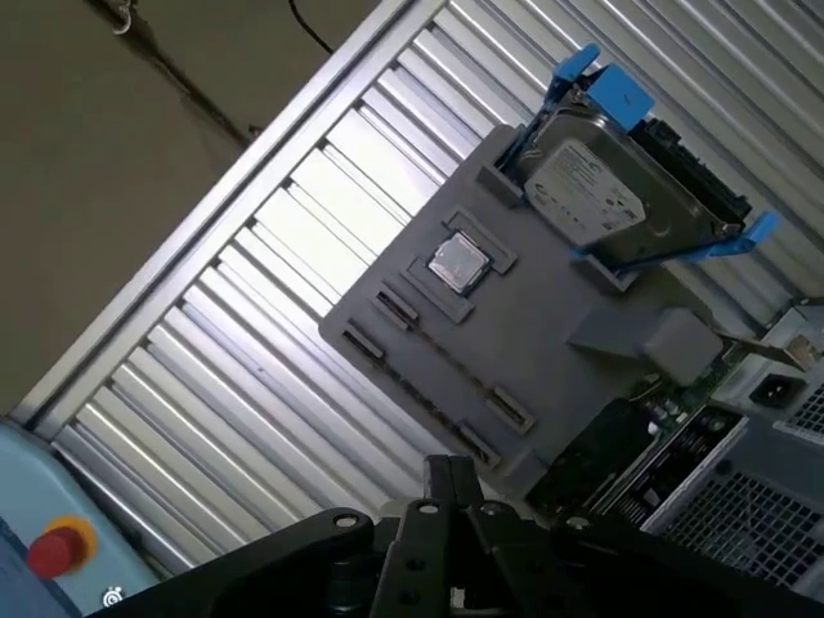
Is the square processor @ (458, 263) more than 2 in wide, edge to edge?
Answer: No
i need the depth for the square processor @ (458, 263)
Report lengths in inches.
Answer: 14.1
